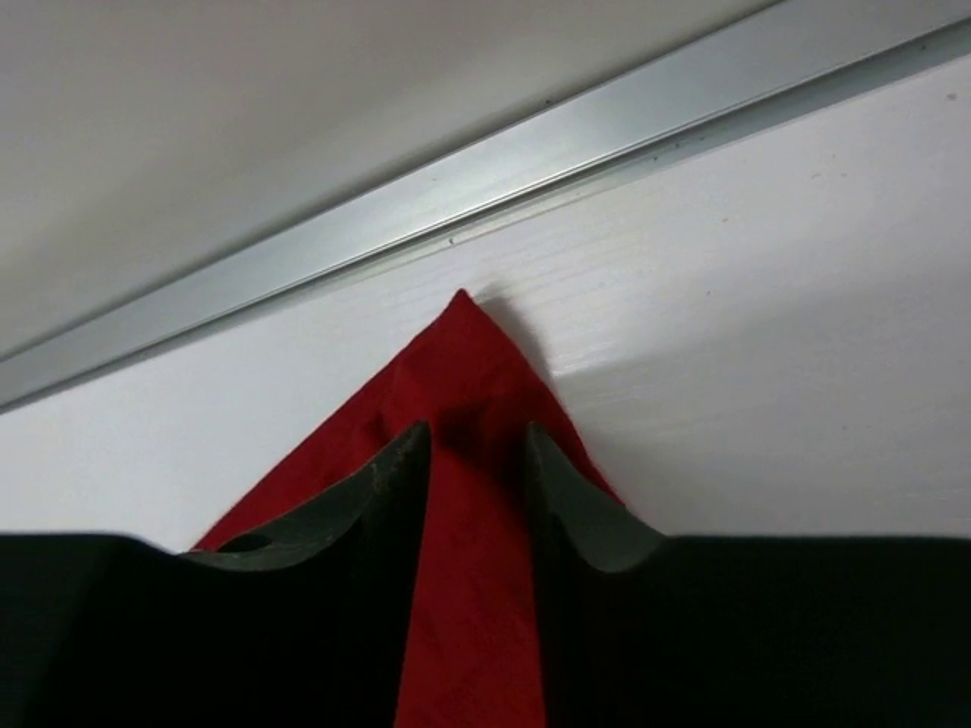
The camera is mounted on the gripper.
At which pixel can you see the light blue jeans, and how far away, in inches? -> I can't tell, because I don't see any light blue jeans.
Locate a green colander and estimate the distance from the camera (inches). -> I don't see a green colander.
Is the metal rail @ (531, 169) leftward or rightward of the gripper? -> Right
